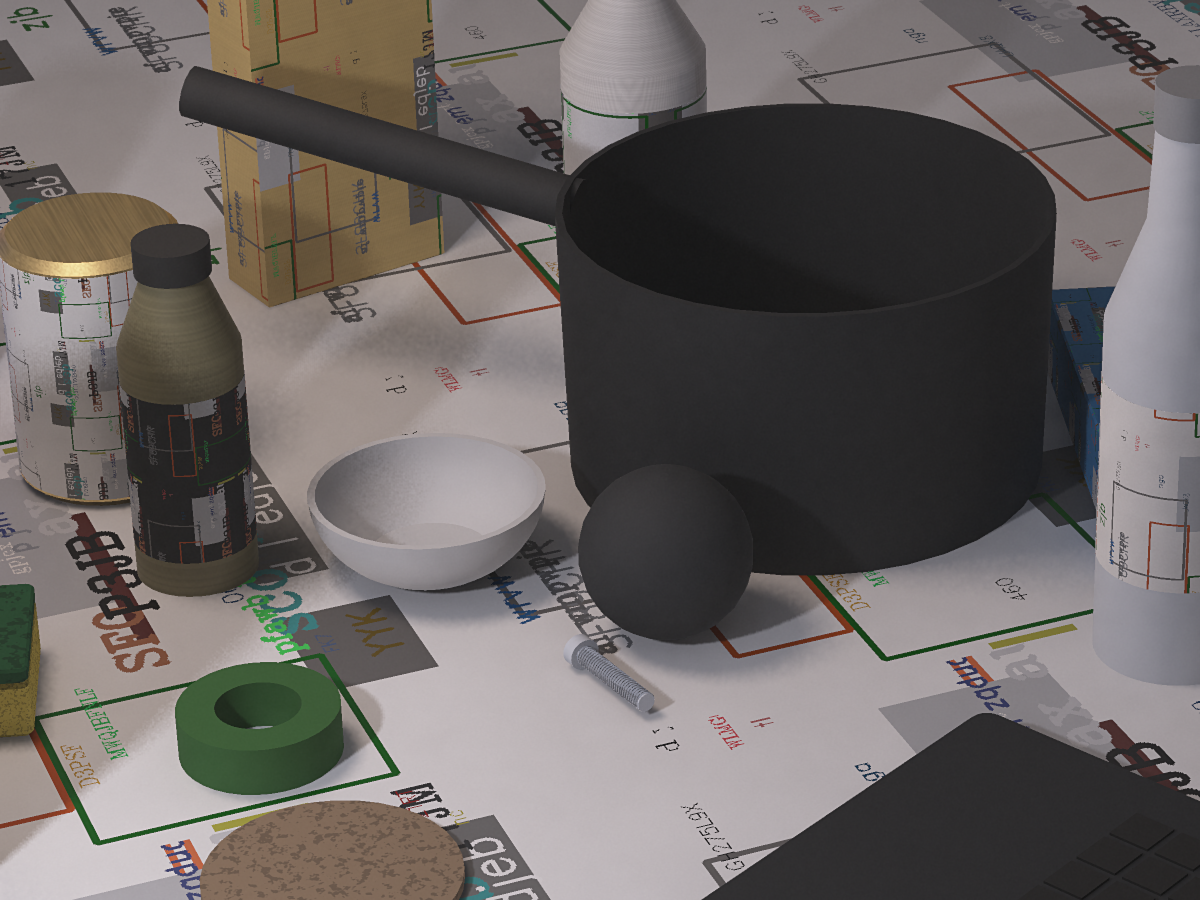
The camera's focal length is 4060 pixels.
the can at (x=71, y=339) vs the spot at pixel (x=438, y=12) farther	The spot at pixel (x=438, y=12)
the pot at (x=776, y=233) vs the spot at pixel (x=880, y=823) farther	The pot at (x=776, y=233)
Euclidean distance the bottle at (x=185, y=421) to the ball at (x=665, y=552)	0.19 m
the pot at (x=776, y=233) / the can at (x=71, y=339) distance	0.31 m
